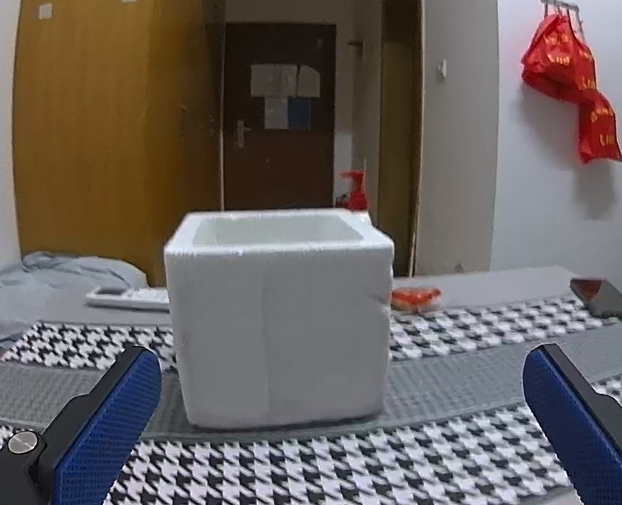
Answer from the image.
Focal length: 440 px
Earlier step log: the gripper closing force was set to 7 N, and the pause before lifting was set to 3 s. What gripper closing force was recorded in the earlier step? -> The recorded gripper closing force was 7 N.
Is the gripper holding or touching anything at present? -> No, the gripper's jaws are open and are not holding or touching anything.
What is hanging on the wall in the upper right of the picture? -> A red plastic bag with yellow markings is hanging from a hook there.
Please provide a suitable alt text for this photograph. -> An open white foam box stands on a table with a black-and-white patterned cloth, between the two blue-padded jaws of a gripper.
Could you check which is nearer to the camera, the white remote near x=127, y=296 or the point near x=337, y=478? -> The point near x=337, y=478
